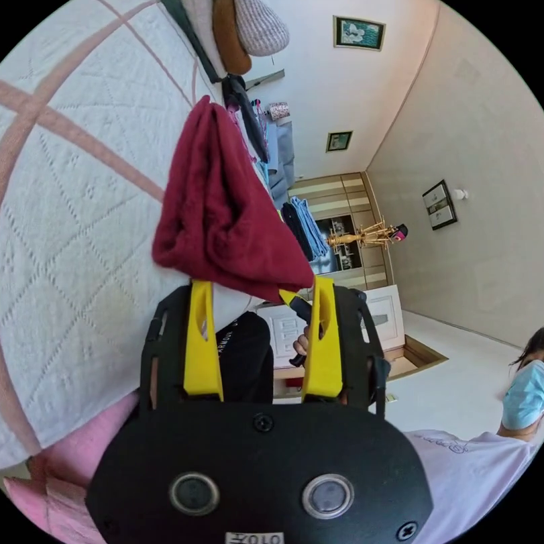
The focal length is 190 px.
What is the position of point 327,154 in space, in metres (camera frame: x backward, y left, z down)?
(-3.672, -1.266, -2.605)

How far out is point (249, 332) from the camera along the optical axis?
52.3 cm

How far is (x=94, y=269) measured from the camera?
0.240 ft

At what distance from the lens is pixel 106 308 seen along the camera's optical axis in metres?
0.080

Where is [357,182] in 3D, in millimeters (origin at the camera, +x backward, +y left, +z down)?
(-4554, -2345, -2413)

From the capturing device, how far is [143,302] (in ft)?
0.365

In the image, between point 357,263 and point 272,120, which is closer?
point 272,120

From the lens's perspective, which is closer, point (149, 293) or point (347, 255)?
point (149, 293)

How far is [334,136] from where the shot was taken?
10.083ft

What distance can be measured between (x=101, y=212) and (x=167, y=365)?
0.307 ft

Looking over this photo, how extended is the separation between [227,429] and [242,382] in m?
0.369

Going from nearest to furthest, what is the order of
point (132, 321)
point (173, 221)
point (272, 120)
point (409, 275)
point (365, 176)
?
point (132, 321) → point (173, 221) → point (272, 120) → point (409, 275) → point (365, 176)

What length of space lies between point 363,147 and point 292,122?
1.886 m

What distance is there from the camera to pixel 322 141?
3207 millimetres

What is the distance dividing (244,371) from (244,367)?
0.012 metres

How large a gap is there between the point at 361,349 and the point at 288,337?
9.796 ft

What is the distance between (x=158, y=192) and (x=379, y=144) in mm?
4933

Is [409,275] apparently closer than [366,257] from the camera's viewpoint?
Yes

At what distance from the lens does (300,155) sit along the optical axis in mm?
3643

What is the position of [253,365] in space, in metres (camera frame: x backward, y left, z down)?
(-0.435, 0.044, 0.233)

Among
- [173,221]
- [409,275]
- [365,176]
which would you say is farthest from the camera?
[365,176]

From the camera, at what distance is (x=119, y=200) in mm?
91

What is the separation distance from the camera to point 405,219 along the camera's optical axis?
3.299 metres
